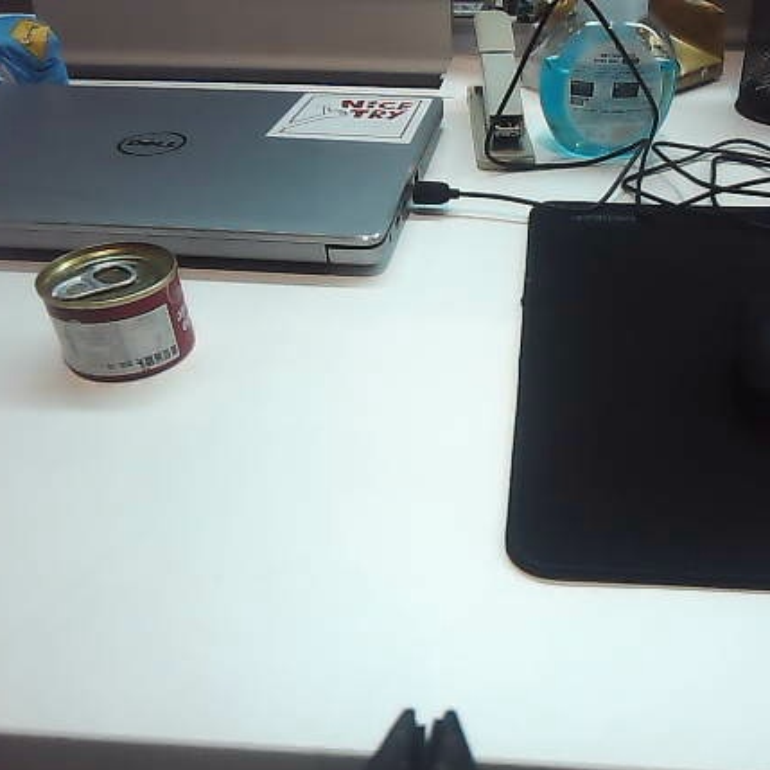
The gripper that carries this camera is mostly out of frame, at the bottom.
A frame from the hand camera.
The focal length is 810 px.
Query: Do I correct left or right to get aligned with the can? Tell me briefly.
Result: Left, I think.
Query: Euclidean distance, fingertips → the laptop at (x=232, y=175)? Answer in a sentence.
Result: It's 17.1 in.
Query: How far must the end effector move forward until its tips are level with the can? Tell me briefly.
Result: About 9.5 in.
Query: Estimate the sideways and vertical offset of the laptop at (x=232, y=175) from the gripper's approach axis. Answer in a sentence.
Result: It's 6.1 in to the left and 1.5 in down.
